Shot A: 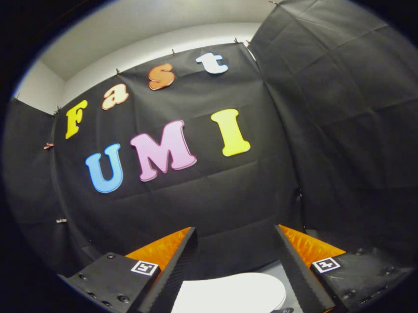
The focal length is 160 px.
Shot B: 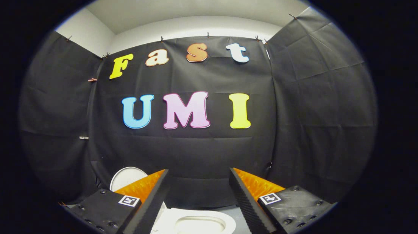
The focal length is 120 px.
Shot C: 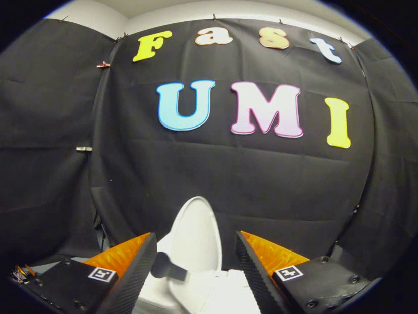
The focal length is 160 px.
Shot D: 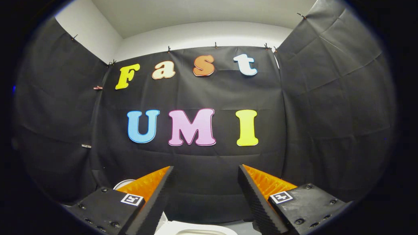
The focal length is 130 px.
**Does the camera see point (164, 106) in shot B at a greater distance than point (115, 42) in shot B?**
no

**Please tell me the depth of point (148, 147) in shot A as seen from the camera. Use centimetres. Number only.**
84

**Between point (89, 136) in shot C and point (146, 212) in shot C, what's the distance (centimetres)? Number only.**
71

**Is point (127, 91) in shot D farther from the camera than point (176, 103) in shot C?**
yes

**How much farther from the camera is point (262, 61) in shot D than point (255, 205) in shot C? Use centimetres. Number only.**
31

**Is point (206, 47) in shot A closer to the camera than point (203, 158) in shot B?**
no

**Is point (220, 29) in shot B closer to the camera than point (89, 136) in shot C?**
no

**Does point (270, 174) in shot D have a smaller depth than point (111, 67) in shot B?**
yes

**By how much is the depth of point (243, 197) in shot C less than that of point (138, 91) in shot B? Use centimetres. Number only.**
17

